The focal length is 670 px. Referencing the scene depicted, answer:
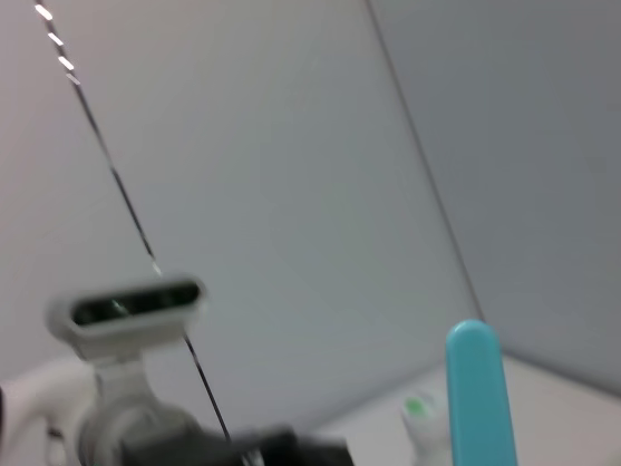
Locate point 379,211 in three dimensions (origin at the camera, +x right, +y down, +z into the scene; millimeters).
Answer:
(89, -28, 868)

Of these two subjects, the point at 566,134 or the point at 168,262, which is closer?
the point at 566,134

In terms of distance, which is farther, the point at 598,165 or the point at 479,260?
the point at 479,260

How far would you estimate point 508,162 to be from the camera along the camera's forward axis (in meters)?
0.699

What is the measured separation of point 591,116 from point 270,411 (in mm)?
523

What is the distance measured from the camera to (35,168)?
29.80 inches

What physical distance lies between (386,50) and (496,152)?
21.5cm

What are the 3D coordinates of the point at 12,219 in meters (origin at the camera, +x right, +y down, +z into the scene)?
(-0.325, -0.015, 0.754)

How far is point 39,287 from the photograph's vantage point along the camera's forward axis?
30.18 inches

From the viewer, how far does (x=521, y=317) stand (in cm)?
79.8

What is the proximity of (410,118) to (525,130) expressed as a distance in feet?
0.721

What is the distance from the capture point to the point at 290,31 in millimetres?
818

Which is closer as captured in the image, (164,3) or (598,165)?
(598,165)

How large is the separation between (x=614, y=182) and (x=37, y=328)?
2.016 ft

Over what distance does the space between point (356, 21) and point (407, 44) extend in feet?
0.287

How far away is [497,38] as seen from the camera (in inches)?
25.05

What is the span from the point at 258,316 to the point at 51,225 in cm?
26.1

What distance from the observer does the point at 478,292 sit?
87.3cm

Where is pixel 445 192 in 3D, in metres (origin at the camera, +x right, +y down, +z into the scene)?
(0.170, -0.051, 0.848)

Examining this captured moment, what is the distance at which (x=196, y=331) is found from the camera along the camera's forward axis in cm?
82.4

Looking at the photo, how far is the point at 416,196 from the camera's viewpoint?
877 millimetres

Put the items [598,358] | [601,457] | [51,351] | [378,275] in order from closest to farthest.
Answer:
[601,457], [598,358], [51,351], [378,275]

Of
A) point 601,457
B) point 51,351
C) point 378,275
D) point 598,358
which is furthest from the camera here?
point 378,275
